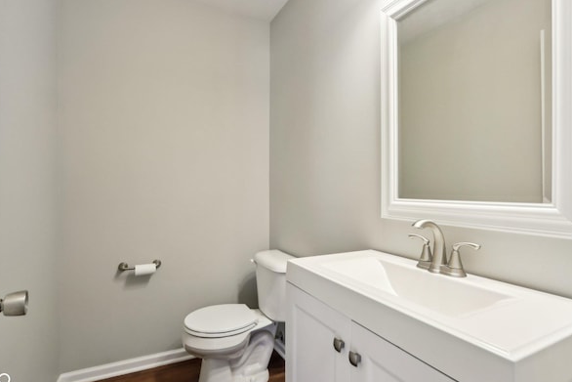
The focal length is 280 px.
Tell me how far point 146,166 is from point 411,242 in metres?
1.65

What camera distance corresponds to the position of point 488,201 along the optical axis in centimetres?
87

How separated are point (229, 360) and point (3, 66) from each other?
172cm

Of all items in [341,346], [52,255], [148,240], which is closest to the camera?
[341,346]

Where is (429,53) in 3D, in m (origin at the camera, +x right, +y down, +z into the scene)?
(0.54, -0.52, 1.07)

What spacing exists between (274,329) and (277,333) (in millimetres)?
232

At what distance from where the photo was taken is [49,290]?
145 centimetres

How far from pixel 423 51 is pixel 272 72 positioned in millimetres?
1348

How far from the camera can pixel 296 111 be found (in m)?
1.87

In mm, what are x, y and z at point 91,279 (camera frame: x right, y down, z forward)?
(-1208, 550, 1712)

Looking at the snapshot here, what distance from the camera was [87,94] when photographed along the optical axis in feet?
5.59

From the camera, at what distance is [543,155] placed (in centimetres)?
76

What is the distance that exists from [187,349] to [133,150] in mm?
1256

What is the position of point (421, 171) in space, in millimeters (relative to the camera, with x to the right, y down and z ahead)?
(528, -77, 1100)

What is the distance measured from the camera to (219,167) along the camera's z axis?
2.07 meters

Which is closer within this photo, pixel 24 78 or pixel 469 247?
pixel 469 247

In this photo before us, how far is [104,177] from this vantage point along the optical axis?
1750 mm

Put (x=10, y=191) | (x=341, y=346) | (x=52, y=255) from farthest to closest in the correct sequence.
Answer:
(x=52, y=255), (x=10, y=191), (x=341, y=346)

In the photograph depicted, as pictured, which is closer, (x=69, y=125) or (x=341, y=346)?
(x=341, y=346)

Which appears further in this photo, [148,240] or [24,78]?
[148,240]

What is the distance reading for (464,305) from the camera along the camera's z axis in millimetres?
813

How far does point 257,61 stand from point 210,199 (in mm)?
1153

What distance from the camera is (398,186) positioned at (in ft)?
3.81
